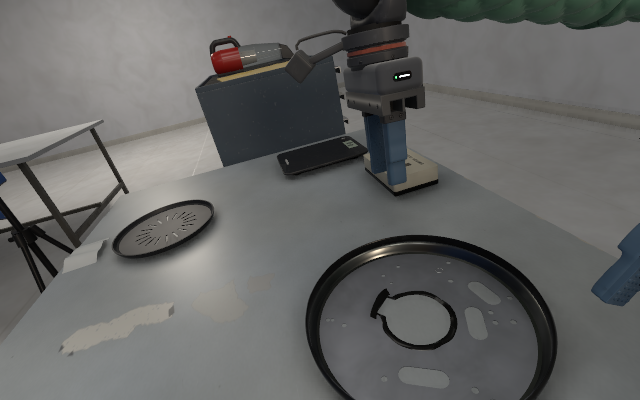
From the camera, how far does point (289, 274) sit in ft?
1.456

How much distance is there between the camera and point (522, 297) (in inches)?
12.99

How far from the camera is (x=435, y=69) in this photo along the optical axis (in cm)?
433.0

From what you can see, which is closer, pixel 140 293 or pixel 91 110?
pixel 140 293

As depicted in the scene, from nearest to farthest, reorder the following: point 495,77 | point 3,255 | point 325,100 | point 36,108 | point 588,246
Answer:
point 588,246, point 325,100, point 3,255, point 495,77, point 36,108

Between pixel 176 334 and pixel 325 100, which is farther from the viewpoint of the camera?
pixel 325 100

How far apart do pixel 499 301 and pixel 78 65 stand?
6.956m

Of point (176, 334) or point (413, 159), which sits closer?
point (176, 334)

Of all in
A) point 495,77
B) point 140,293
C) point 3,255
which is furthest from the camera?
point 495,77

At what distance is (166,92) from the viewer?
5747 mm

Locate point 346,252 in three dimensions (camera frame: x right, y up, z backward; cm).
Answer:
(3.9, -7.8, -46.2)

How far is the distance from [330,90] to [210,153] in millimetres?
3252

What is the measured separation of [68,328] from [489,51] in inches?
158.28

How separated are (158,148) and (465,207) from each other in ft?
17.147

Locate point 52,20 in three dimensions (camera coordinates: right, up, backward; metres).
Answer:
(-4.259, 2.858, -4.949)

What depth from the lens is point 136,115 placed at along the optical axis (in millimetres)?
5783

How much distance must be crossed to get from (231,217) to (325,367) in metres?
0.400

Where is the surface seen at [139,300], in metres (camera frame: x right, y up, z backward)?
(-0.267, -0.149, -0.460)

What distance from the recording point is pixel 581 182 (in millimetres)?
1797

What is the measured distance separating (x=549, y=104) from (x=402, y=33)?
3297 mm

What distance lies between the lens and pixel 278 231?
21.73 inches

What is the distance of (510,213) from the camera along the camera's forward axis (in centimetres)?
46.5

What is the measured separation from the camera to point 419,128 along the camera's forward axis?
3.205 metres
